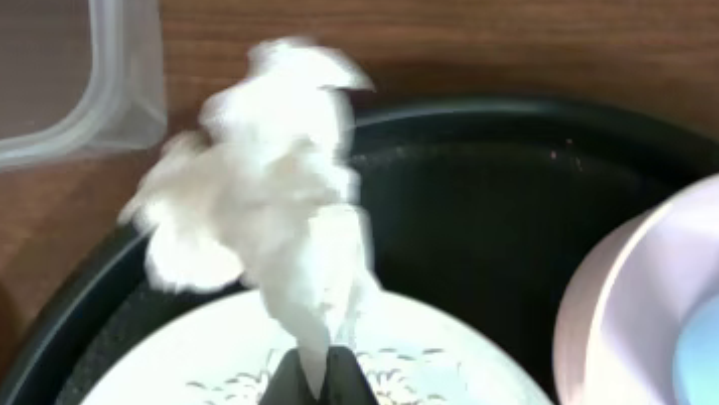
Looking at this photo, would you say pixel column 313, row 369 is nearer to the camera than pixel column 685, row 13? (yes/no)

yes

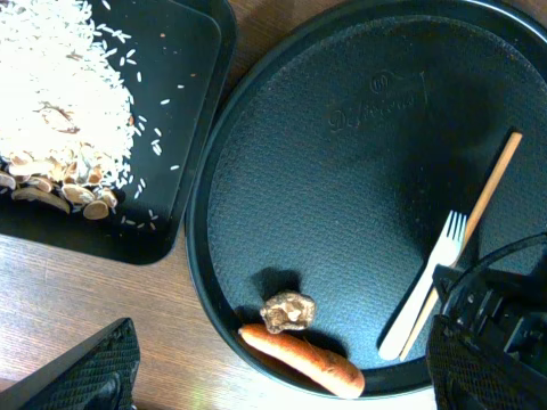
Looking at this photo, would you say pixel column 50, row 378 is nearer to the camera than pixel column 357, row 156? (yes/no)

yes

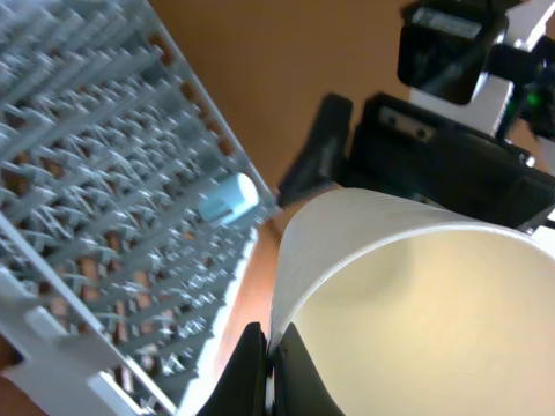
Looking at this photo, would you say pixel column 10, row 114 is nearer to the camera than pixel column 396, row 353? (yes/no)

no

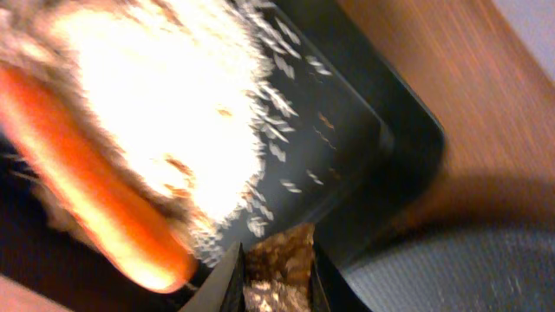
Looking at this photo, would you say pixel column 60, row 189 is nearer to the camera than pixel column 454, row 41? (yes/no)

yes

